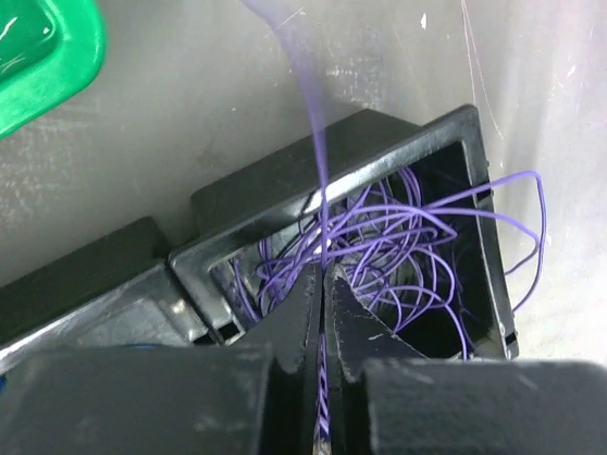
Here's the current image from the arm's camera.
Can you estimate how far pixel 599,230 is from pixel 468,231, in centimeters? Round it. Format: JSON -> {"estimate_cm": 21}
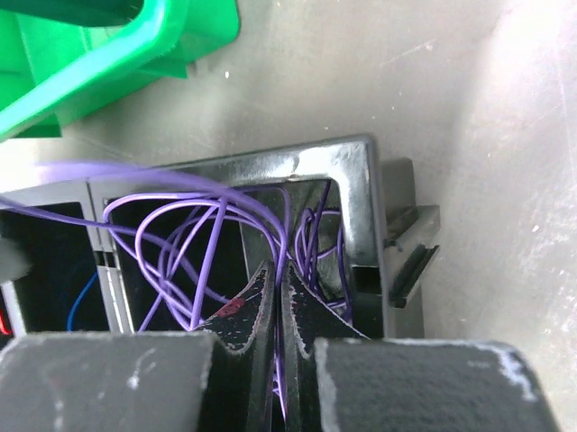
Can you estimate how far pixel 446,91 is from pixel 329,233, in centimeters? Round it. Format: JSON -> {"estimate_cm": 8}
